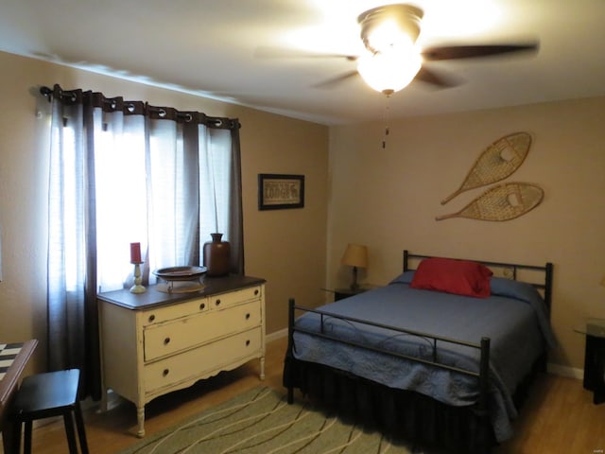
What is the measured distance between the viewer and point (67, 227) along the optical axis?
265cm

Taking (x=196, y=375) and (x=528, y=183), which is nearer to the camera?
(x=196, y=375)

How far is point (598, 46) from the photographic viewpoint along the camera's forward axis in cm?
218

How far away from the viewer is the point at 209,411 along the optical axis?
2.84 metres

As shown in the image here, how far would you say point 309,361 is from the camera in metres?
2.80

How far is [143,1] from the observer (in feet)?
5.66

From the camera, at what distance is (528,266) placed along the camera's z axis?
11.8 feet

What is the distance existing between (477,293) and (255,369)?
1992 millimetres

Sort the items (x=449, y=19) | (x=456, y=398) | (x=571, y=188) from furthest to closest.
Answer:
(x=571, y=188), (x=456, y=398), (x=449, y=19)

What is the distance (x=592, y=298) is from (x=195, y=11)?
11.7ft

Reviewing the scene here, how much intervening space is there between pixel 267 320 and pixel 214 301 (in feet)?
4.32

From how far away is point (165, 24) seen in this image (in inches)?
77.3

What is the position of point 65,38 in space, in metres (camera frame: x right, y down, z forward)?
(-1.25, -1.00, 2.18)

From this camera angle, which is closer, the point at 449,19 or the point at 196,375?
the point at 449,19

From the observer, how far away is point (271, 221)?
13.7ft

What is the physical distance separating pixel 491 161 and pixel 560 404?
2052mm

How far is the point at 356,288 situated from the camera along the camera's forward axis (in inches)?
174

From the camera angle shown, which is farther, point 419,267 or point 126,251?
point 419,267

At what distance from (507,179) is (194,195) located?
2747 millimetres

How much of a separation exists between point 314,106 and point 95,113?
1.85 metres

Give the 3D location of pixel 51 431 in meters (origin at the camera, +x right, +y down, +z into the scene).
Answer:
(-1.57, 1.28, 2.57)

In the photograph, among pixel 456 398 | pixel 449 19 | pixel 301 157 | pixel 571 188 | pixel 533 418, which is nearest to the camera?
pixel 449 19

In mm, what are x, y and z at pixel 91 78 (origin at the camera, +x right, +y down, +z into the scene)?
(-1421, -1001, 2766)
